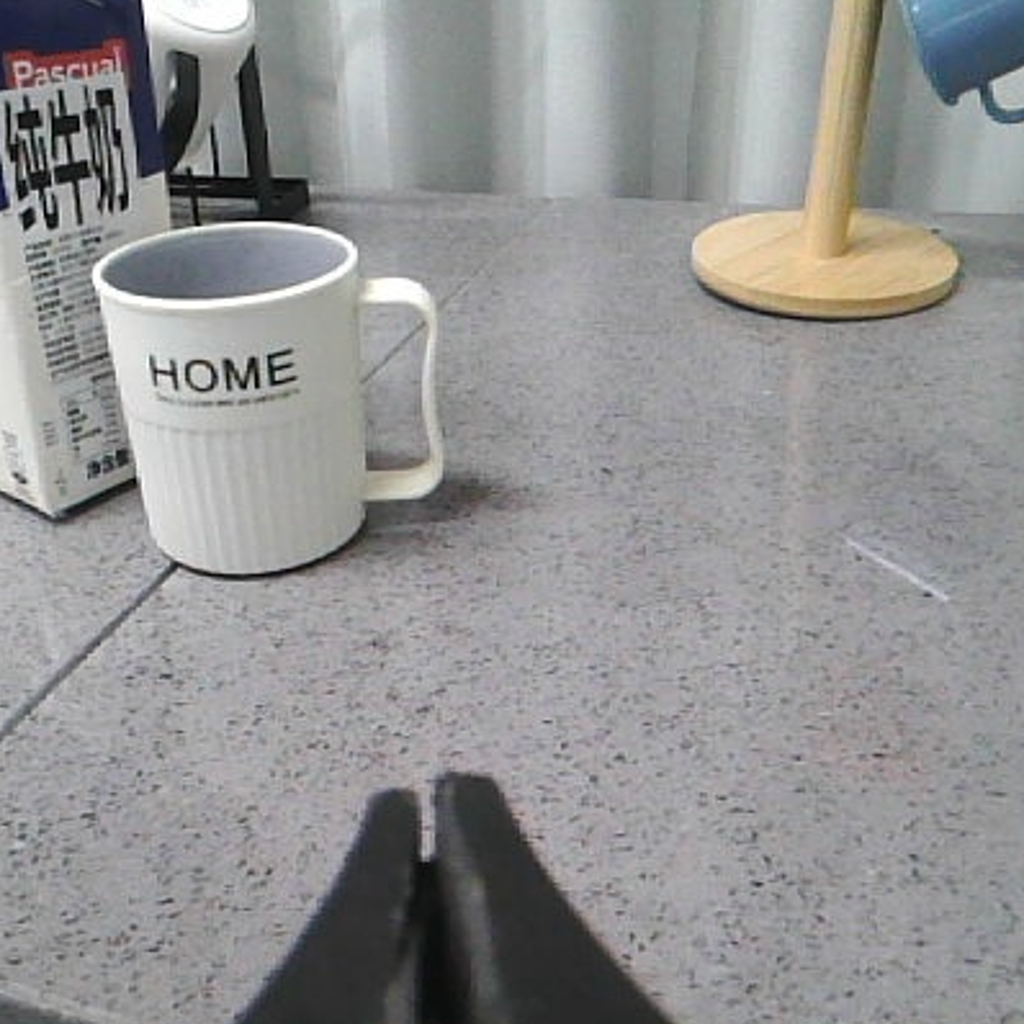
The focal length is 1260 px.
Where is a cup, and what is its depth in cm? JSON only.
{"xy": [232, 320], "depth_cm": 36.8}
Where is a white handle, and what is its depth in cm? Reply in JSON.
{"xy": [410, 482], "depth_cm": 44.0}
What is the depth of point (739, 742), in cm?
33.6
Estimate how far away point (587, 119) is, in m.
0.77
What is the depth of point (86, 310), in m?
0.43
